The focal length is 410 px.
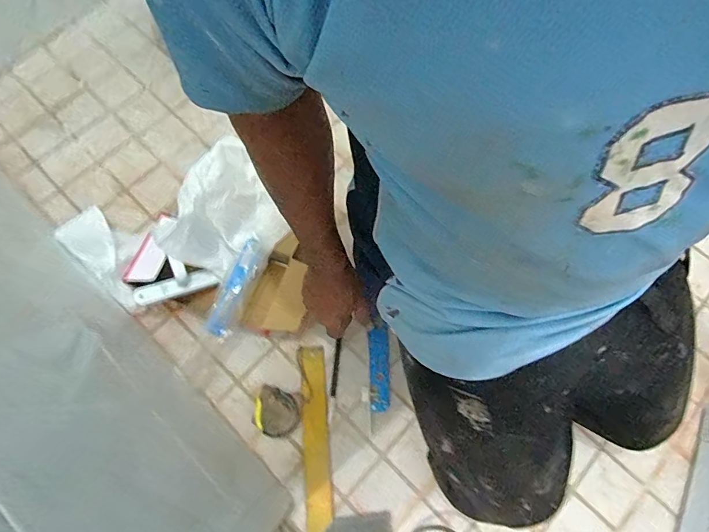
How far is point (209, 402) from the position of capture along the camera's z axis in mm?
690

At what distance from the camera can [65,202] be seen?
818mm

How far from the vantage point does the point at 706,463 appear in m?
0.578

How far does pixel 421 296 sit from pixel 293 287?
0.318m

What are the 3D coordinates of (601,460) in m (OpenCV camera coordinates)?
(0.388, 0.305, 0.612)

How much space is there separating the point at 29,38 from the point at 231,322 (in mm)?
782

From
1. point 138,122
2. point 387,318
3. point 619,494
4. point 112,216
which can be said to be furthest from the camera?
point 138,122

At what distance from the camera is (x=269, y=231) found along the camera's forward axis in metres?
0.707

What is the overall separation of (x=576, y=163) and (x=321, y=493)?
2.017ft

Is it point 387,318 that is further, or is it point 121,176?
point 121,176

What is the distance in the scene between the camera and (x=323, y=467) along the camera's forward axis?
2.109 feet

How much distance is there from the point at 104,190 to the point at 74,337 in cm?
29.1

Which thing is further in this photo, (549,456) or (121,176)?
(121,176)

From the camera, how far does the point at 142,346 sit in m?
0.706

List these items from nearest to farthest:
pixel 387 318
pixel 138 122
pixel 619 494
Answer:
1. pixel 387 318
2. pixel 619 494
3. pixel 138 122

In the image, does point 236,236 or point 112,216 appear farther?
point 112,216

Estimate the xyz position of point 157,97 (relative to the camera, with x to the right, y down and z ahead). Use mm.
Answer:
(-398, -345, 878)

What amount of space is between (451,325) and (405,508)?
1.190 ft

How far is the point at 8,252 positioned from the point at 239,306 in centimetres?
38.0

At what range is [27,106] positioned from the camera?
903 mm

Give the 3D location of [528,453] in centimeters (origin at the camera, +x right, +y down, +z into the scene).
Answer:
(20.0, 21.5, 45.4)

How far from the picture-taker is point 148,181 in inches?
32.43

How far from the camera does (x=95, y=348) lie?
2.185 ft
